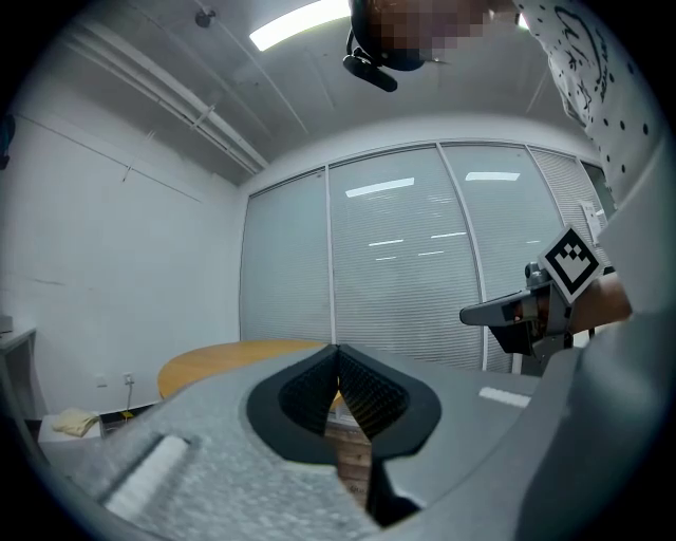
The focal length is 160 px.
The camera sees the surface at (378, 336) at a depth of 1.08m.
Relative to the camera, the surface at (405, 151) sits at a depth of 1.27m.
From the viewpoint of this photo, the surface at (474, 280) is 0.93m away.
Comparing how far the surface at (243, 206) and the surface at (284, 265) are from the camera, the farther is the surface at (243, 206).
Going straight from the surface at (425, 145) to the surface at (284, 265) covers 1.79m.
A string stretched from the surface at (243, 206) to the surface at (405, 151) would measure 1.98m.
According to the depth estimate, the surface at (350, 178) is 1.40m from the camera.
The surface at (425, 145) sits 1.19m from the camera.
